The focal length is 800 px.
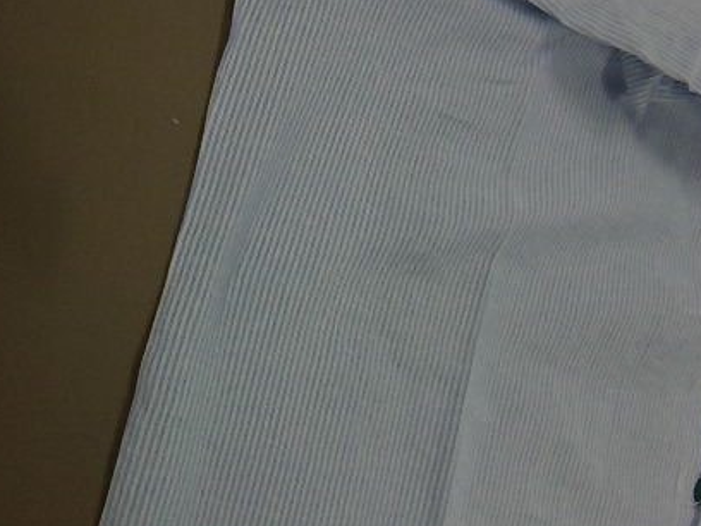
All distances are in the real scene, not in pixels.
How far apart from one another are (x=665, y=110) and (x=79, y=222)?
0.872 feet

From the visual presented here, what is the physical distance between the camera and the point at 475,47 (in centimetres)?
32.5

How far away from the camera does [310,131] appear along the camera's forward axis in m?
0.291

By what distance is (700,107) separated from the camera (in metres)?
0.383

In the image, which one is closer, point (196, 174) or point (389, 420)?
point (196, 174)

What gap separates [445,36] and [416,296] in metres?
0.104

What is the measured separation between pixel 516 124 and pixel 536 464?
139 mm

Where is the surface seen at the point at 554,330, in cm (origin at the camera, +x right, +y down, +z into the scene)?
(8.3, 2.8, 34.1)

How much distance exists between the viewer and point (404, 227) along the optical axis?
0.307 m

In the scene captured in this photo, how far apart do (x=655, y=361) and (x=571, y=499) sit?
72 millimetres

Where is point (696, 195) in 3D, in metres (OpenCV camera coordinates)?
(0.158, -0.032, 0.380)

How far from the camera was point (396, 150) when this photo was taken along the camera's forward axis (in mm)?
308

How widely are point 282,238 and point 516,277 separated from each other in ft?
0.339

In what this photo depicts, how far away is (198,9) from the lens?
27.3 cm

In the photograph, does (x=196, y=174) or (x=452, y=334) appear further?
(x=452, y=334)

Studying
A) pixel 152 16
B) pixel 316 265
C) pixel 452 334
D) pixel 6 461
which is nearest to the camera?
pixel 6 461

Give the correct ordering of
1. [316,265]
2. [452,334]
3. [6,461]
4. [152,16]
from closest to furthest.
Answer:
1. [6,461]
2. [152,16]
3. [316,265]
4. [452,334]

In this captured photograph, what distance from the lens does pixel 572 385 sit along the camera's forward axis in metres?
0.345

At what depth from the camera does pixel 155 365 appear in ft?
0.855

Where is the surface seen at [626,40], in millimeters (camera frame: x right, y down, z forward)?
(116, -94, 344)

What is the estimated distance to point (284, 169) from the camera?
28.7 cm

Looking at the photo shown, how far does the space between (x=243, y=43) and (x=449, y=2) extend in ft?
0.299

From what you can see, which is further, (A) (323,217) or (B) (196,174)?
(A) (323,217)
